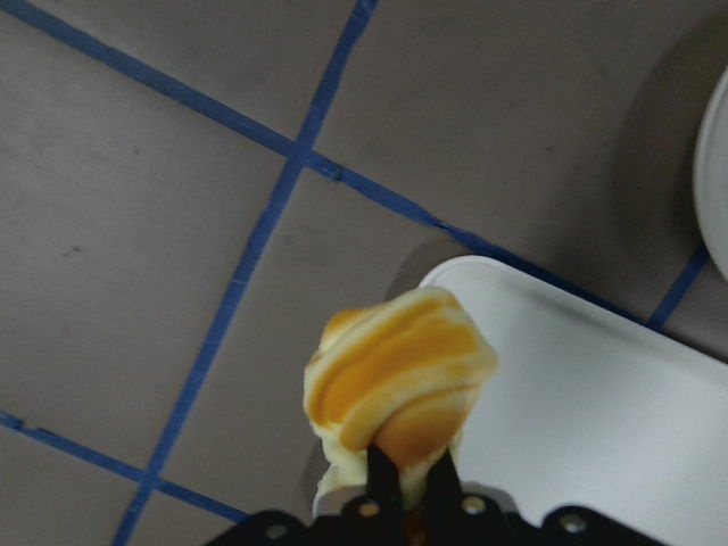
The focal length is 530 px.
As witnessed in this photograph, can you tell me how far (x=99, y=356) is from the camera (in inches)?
12.81

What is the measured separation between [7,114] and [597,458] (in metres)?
0.407

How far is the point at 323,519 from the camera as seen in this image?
11.3 cm

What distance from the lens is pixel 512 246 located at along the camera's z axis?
308mm

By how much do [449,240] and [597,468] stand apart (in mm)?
182

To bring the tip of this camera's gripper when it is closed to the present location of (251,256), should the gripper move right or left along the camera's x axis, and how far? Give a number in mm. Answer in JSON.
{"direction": "left", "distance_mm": 79}

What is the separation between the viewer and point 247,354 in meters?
0.326

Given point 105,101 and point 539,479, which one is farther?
point 539,479

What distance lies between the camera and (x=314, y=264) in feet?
1.019

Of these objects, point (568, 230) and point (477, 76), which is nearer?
point (477, 76)

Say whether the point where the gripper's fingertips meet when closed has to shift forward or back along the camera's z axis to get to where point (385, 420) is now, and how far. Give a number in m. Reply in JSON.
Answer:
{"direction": "back", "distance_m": 0.030}

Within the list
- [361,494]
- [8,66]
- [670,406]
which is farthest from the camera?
[670,406]

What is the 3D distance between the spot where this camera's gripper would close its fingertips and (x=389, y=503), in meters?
0.045

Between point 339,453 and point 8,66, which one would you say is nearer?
point 339,453

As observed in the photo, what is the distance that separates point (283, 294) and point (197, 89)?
0.123 metres

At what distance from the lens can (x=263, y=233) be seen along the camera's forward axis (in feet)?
1.003

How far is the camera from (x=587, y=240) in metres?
0.308

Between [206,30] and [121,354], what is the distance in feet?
0.642

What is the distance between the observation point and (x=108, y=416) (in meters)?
0.336

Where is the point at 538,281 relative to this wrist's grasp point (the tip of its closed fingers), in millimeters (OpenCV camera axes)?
(89, -53, 149)

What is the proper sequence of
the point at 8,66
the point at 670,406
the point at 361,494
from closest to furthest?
the point at 361,494 → the point at 8,66 → the point at 670,406

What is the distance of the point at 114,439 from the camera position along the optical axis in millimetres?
341

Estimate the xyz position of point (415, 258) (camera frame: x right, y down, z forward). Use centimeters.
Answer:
(2.9, -0.8, 31.0)

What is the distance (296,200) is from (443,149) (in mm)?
87

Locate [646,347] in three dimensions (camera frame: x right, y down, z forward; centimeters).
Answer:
(17.1, 4.5, 32.2)

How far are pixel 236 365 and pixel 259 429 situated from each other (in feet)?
0.152

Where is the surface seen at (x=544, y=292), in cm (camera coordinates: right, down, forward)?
(10.5, 1.2, 31.2)
